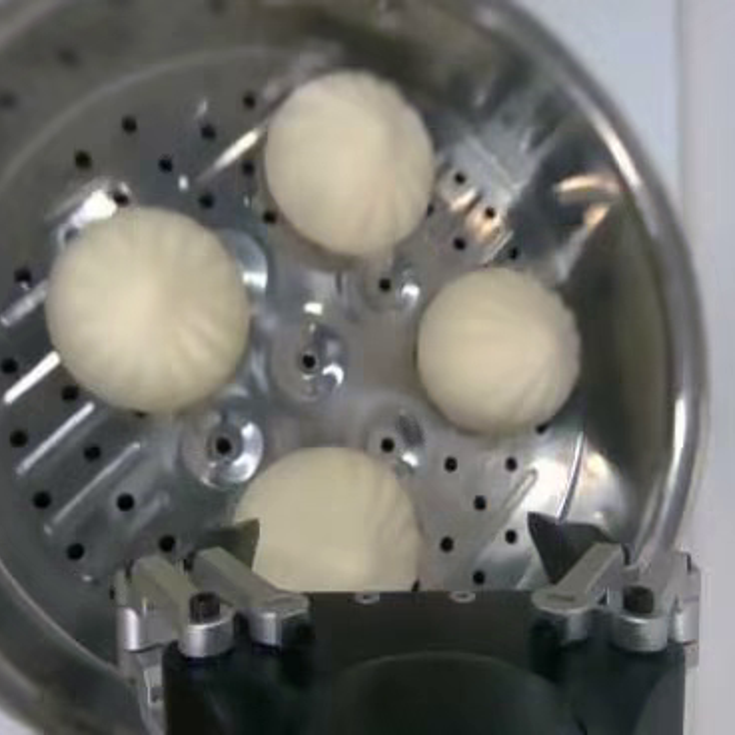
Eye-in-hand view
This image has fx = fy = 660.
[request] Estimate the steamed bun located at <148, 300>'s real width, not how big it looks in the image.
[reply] about 7.2 cm
